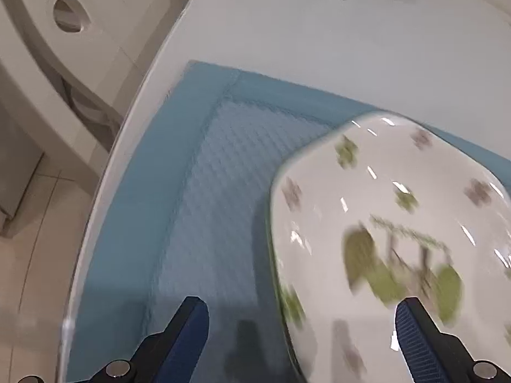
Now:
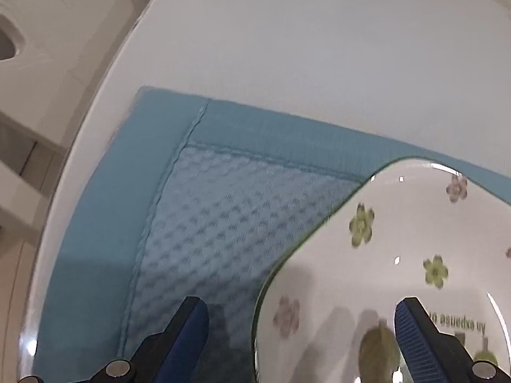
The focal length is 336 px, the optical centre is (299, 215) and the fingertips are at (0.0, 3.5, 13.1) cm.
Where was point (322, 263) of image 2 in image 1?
[316, 174]
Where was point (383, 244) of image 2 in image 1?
[365, 171]
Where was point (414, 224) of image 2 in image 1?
[390, 160]
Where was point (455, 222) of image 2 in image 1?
[423, 164]
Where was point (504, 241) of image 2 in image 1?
[462, 182]
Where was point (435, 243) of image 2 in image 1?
[407, 177]
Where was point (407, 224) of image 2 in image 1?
[384, 159]
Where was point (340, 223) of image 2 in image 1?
[330, 146]
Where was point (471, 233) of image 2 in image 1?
[437, 175]
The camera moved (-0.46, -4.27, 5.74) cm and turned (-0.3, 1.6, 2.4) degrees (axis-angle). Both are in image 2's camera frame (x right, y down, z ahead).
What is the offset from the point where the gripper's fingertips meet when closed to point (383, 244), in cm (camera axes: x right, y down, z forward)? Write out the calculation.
Match in image 1: (365, 171)
Lens distortion: small
Corrected for the turn = (365, 171) rotated by (0.3, -1.6, -2.4) degrees = (353, 167)
Shift in y = 167 - 244 = -77 px
Pixels from centre = 167 - 215 = -48 px
Depth = (focal length · move down - pixels from centre · move ahead) / shift = (336 · (-4.27) - (-48) · 5.74) / (-77) = (-1434.72 - (-275.52)) / (-77) = -1159.2 / (-77) = 15.1 cm
Right of the camera = (x - centre x) · depth / focal length = (383 - 299) · 15.1 / 336 = 3.8 cm
Down from the camera = (y - centre y) · depth / focal length = (244 - 215) · 15.1 / 336 = 1.3 cm
From the fingertips = (right, down, depth) - fingertips = (3.8, 1.3, 15.1) - (0.0, 3.5, 13.1) = (3.8, -2.2, 2.0) cm
Between the fingers? no
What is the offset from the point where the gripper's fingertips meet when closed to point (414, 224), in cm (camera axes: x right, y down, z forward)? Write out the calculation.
Match in image 1: (390, 160)
Lens distortion: small
Corrected for the turn = (390, 160) rotated by (0.3, -1.6, -2.4) degrees = (378, 155)
Shift in y = 155 - 224 = -69 px
Pixels from centre = 155 - 215 = -60 px
Depth = (focal length · move down - pixels from centre · move ahead) / shift = (336 · (-4.27) - (-60) · 5.74) / (-69) = (-1434.72 - (-344.4)) / (-69) = -1090.32 / (-69) = 15.8 cm
Right of the camera ≈ 5.7 cm
Down from the camera ≈ 0.4 cm
From the fingertips = (right, down, depth) - fingertips = (5.7, 0.4, 15.8) - (0.0, 3.5, 13.1) = (5.7, -3.1, 2.7) cm
Between the fingers? no
